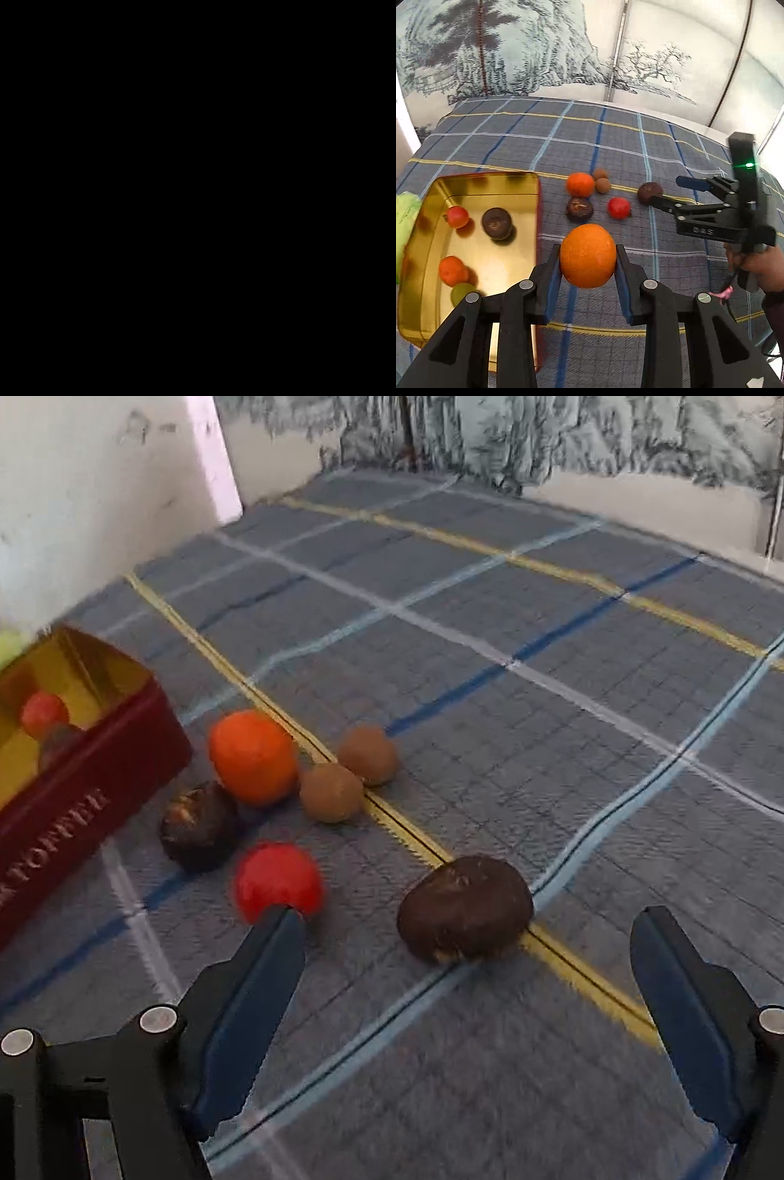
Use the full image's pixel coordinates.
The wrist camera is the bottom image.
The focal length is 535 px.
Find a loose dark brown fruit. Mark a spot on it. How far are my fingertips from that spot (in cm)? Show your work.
Where the fingertips would meet: at (469, 915), depth ~ 12.9 cm
Loose dark brown fruit: at (465, 906), depth ~ 14.8 cm
Forward = object depth - fingertip depth = 14.8 - 12.9 = 1.9 cm
Right of the fingertips ~ -0.1 cm
Down from the fingertips ~ 0.3 cm
Total distance = sqrt(forward**2 + right**2 + down**2) = sqrt(1.9**2 + (-0.1)**2 + 0.3**2) = 1.9 cm
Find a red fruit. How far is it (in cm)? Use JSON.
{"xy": [279, 884], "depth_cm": 16.2}
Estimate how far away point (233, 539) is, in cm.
49.9
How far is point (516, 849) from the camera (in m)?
0.194
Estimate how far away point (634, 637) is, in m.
0.291
